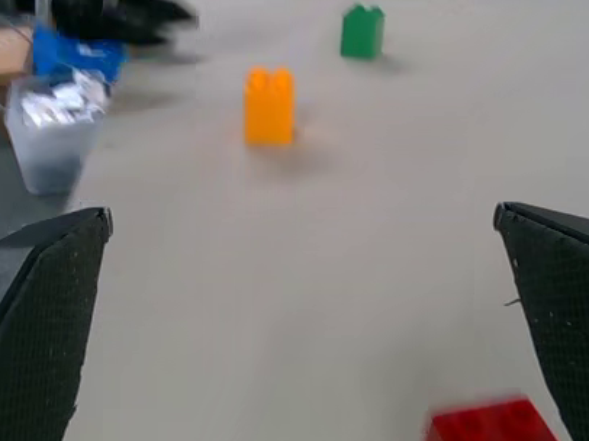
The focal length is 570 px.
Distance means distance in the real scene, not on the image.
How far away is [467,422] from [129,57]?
436 mm

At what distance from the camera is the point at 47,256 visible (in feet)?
0.251

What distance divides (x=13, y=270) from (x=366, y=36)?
1.531ft

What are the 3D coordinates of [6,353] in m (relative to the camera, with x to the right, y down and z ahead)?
(-0.032, 0.015, 0.064)

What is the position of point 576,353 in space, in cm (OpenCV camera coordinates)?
(3.9, 1.8, 8.2)

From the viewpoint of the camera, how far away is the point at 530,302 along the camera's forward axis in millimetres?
97

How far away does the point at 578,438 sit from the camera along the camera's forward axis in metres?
0.082

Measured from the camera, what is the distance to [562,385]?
0.282 feet

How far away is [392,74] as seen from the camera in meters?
0.481

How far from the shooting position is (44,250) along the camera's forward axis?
77 mm

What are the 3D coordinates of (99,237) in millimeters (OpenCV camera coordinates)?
(-34, 3, 99)

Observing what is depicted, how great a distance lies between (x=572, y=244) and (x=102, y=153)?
0.324 m

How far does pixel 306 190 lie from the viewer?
0.330 m

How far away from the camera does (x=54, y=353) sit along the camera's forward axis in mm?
77

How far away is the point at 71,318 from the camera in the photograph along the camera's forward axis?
3.32 inches
